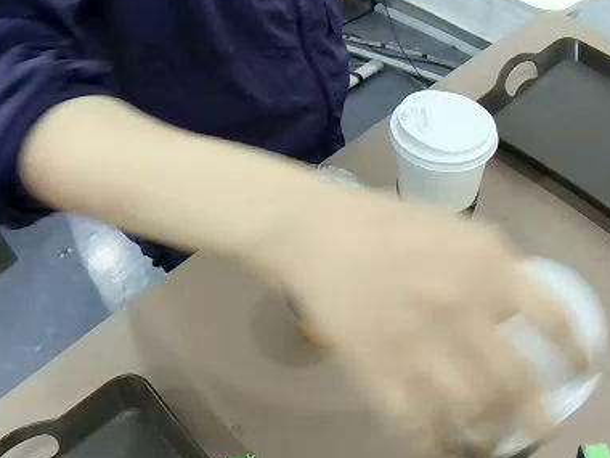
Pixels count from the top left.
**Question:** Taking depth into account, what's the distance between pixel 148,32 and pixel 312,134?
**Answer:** From pixel 148,32 to pixel 312,134 it is 0.260 m.

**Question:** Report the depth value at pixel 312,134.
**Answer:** Looking through the camera, pixel 312,134 is about 0.710 m away.

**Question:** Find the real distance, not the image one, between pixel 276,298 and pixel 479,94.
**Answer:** Measured point to point, pixel 276,298 and pixel 479,94 are 0.402 m apart.

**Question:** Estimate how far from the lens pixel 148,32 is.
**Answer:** From where the picture was taken, pixel 148,32 is about 0.509 m away.

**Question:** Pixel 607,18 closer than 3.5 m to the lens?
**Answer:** Yes

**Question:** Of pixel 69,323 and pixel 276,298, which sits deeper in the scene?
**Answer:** Of the two, pixel 69,323 and pixel 276,298, the farther is pixel 69,323.

